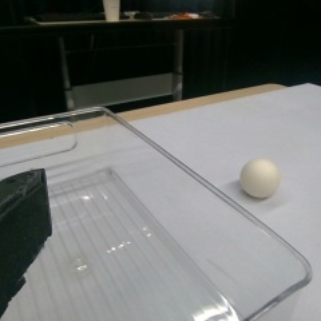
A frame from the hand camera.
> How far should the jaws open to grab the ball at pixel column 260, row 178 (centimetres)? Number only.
3.9
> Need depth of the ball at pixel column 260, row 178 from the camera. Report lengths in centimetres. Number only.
28.2
